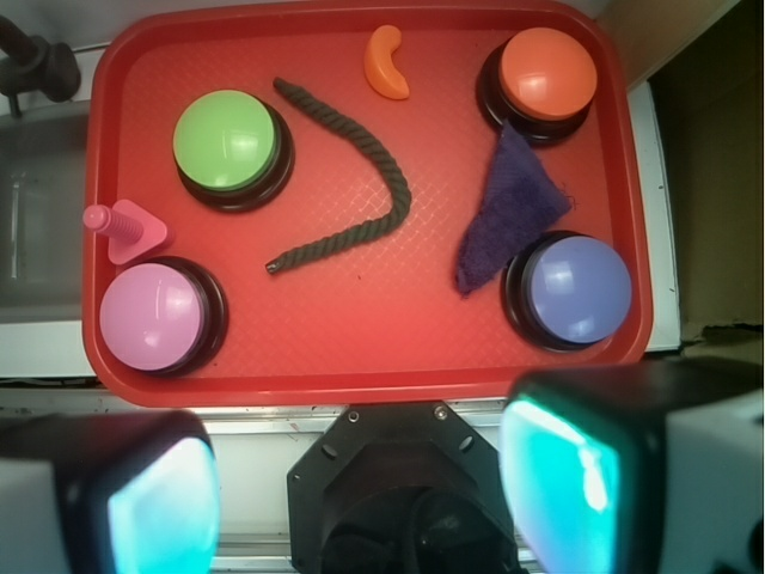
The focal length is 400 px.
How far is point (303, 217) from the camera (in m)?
0.289
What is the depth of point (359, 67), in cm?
29.9
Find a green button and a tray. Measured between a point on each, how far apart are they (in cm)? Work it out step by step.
Green button: at (224, 136), depth ≈ 25.6 cm
Tray: at (371, 323), depth ≈ 28.6 cm
Offset in the image plane ≈ 15.8 cm
Depth offset = 28.6 − 25.6 = 3.0 cm
Straight-line distance = √(offset in the image plane² + depth offset²) = √(15.8² + 3.0²) = 16.1 cm
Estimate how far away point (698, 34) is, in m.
0.213
